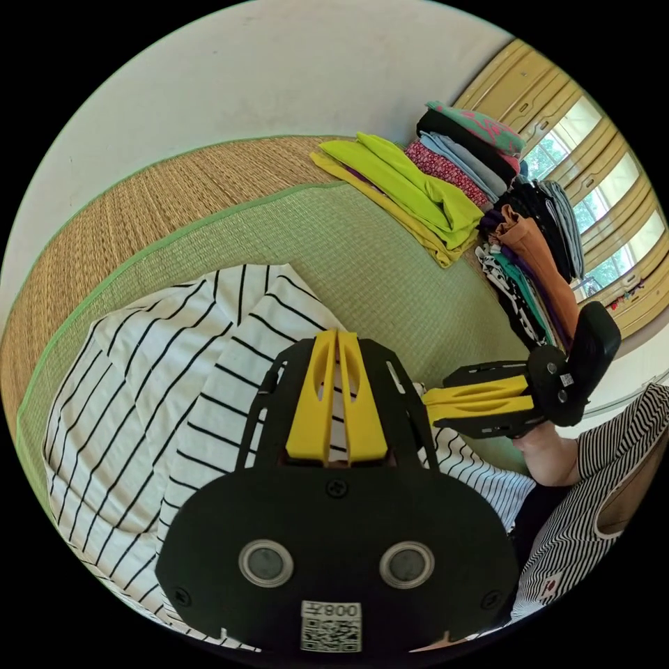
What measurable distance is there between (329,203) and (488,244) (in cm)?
47.7

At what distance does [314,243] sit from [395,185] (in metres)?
0.233

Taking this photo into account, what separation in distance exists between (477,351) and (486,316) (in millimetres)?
110

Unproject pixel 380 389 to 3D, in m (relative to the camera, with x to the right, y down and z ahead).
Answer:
(0.019, 0.021, 0.084)

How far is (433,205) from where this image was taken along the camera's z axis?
0.287 m

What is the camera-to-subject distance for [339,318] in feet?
0.687

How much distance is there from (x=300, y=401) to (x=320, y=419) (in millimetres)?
12

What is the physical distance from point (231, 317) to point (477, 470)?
34.8cm

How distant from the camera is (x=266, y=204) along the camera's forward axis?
228mm

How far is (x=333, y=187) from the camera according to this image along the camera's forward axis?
11.62 inches

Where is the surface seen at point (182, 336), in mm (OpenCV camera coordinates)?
(-129, -5, 134)

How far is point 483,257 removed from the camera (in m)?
0.419

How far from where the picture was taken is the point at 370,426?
70 mm

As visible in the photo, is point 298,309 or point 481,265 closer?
point 298,309

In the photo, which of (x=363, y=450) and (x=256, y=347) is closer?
(x=363, y=450)

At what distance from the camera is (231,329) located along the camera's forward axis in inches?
6.14

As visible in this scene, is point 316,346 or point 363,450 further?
point 316,346

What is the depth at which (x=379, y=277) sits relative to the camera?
0.252 metres

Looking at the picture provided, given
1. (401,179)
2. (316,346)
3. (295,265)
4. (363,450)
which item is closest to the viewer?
(363,450)

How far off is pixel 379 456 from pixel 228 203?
32.1 cm

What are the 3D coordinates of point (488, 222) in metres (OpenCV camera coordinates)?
(0.478, -0.378, 0.444)

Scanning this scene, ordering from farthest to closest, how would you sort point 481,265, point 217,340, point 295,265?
point 481,265, point 295,265, point 217,340

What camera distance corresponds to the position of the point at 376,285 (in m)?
0.245
